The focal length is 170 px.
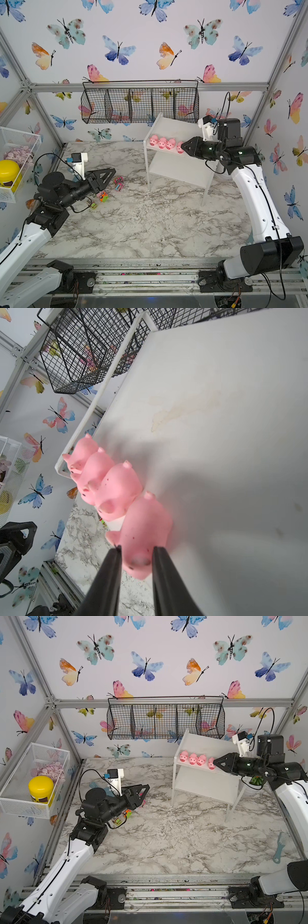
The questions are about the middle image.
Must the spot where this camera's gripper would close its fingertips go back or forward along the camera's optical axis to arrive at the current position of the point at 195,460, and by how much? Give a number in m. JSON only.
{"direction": "forward", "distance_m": 0.031}

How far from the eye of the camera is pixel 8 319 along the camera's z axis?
19.00 inches

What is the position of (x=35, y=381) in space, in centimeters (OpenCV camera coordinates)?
(-50.0, -31.6, 66.3)

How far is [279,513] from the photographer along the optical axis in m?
0.093

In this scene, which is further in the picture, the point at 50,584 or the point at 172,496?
the point at 50,584

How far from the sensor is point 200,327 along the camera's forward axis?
0.169 meters

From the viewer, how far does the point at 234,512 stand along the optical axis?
10.3 cm

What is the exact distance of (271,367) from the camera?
0.119 m

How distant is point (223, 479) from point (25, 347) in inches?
31.55

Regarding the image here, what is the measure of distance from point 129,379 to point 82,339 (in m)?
0.388

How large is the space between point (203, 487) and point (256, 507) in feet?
0.097

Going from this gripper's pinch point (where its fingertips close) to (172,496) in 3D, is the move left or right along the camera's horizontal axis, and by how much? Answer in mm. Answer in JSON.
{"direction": "right", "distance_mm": 24}

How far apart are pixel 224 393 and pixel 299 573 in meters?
0.103

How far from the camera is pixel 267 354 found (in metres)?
0.123

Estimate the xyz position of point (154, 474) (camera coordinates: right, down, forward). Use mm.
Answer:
(-1, 10, 141)

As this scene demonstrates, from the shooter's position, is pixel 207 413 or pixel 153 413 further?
pixel 153 413

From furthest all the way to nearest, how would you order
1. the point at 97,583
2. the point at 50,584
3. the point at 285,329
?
the point at 50,584 → the point at 285,329 → the point at 97,583

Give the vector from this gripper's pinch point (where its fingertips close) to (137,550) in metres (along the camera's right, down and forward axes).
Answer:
(0.003, -0.004, 0.001)

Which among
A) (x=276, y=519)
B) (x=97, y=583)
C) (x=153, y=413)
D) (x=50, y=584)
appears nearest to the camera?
(x=97, y=583)

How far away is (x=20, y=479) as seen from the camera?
524 millimetres

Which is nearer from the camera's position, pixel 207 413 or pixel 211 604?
pixel 211 604

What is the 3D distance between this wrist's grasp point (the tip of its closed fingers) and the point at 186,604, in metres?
0.039

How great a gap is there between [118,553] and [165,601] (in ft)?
0.109

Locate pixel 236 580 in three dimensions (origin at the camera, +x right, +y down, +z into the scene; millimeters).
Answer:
(40, 55, 92)

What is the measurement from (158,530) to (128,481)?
0.040 metres

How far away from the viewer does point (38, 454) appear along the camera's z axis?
70.1 centimetres

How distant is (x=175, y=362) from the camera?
17.2 cm
